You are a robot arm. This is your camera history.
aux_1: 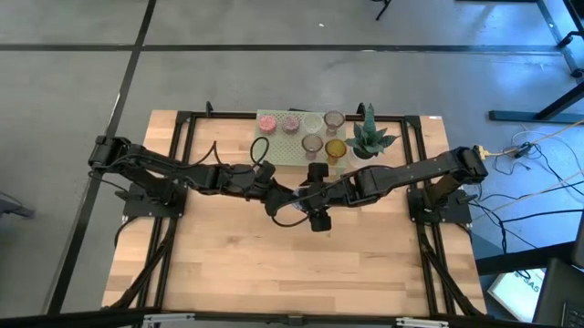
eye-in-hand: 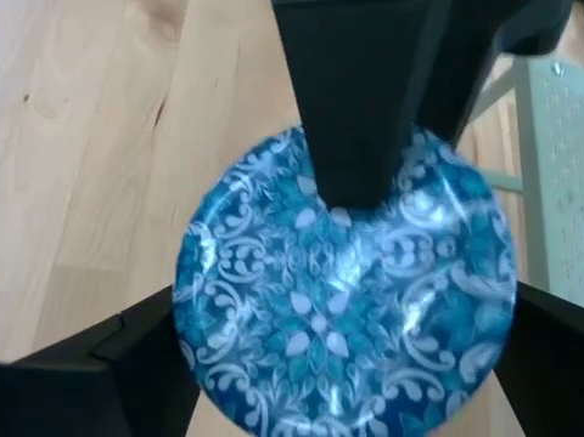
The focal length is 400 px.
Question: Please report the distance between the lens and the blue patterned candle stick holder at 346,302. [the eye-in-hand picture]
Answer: Its depth is about 0.071 m.

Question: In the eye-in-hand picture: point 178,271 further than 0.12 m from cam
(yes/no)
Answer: no

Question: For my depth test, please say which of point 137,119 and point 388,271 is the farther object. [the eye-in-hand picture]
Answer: Point 137,119 is the more distant one.

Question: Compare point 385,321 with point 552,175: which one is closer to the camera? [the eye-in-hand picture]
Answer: Point 385,321 is nearer the lens.

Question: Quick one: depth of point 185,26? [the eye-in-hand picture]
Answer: Around 0.334 m.

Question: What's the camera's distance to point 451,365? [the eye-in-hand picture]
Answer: Depth: 0.065 m.

